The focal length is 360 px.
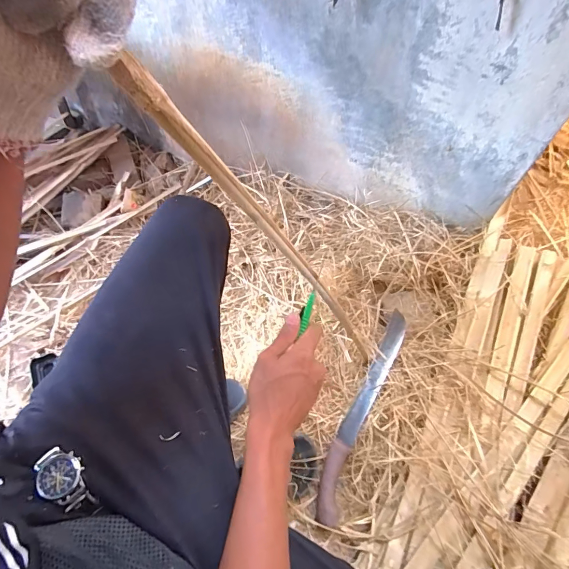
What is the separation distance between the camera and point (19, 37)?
15.1 cm

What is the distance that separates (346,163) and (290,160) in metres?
0.161

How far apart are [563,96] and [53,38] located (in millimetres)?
746

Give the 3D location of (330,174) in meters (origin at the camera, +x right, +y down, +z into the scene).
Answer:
(0.119, -0.286, 0.949)

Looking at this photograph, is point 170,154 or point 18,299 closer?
point 18,299

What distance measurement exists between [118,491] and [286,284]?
0.587 metres

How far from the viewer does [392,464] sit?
2.059 ft

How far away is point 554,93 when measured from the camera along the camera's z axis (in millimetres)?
606

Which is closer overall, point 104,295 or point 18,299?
point 104,295

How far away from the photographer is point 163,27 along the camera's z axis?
0.832m

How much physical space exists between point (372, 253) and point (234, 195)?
647mm

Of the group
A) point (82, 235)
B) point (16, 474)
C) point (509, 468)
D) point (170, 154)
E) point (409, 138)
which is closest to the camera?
point (16, 474)

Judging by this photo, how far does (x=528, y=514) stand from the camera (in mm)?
552

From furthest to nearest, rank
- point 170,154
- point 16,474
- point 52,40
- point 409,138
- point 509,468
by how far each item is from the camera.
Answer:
point 170,154 > point 409,138 > point 509,468 > point 16,474 > point 52,40

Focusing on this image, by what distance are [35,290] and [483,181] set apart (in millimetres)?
1046

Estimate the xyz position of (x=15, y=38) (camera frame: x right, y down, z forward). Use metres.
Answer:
(-0.111, -0.102, 0.151)

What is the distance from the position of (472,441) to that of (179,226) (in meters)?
0.570

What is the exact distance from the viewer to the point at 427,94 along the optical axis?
693mm

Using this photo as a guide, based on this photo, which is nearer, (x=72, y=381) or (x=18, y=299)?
(x=72, y=381)

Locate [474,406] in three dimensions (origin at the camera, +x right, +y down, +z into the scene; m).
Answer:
(0.328, 0.211, 0.631)

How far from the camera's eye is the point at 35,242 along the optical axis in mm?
924

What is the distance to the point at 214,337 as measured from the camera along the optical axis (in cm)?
42.3

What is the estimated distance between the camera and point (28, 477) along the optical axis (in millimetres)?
347
